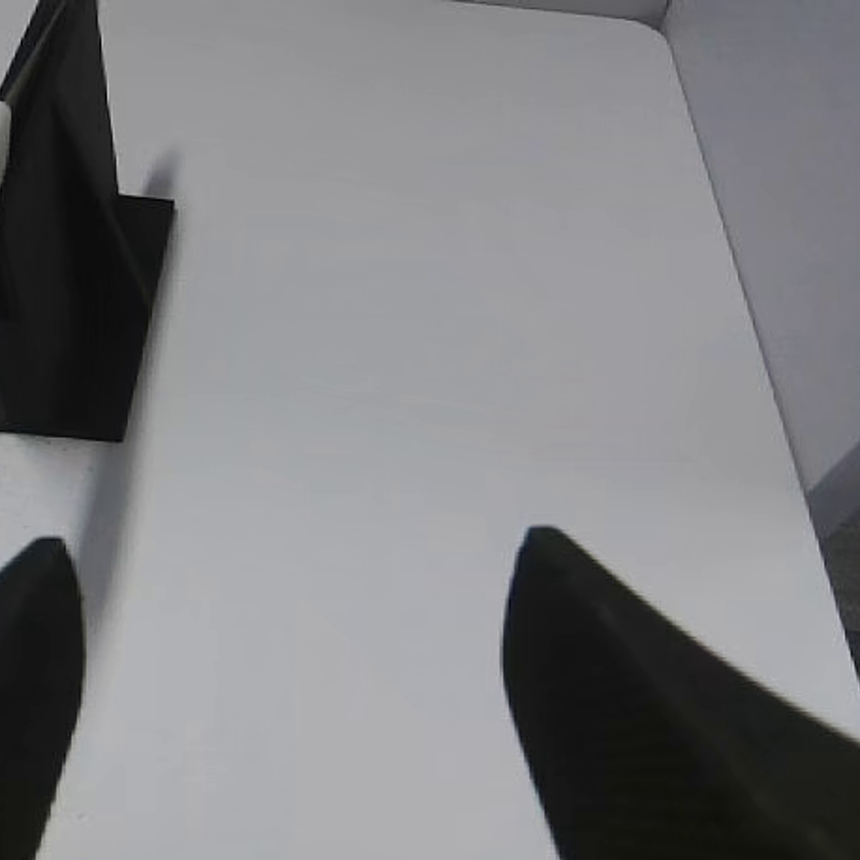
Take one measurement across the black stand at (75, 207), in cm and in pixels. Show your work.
Physical size ~ 17.2 cm
Opposite edges: (34, 432), (102, 67)
Size in pixels = sqrt((102 - 34)**2 + (432 - 67)**2) = 371 px
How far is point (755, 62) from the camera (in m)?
0.494
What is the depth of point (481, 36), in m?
0.597
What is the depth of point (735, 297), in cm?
47.3
